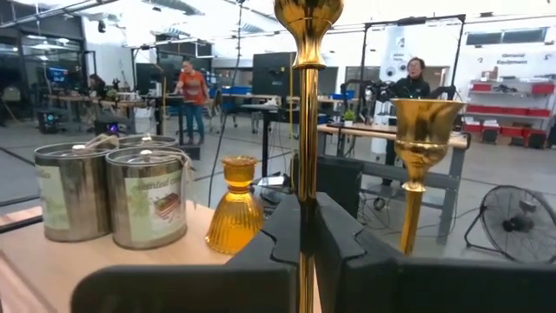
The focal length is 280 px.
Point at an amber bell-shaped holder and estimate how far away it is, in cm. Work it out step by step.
Location: (238, 218)
Endpoints: (229, 253), (251, 156)
Apparent size = √((251 - 229)² + (253 - 156)²) = 99 px
True size ≈ 10.1 cm
Depth = focal length × true size / apparent size = 280 × 10.1 / 99 = 28.6 cm
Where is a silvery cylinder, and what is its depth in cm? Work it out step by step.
Location: (70, 164)
Endpoints: (75, 143), (75, 241)
Apparent size = 241 - 143 = 98 px
True size ≈ 10.4 cm
Depth = focal length × true size / apparent size = 280 × 10.4 / 98 = 29.7 cm
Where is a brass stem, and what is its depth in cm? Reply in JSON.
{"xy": [413, 196], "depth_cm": 14.7}
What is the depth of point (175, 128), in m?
5.279
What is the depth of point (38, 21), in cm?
500.9
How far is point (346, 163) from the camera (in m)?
2.390
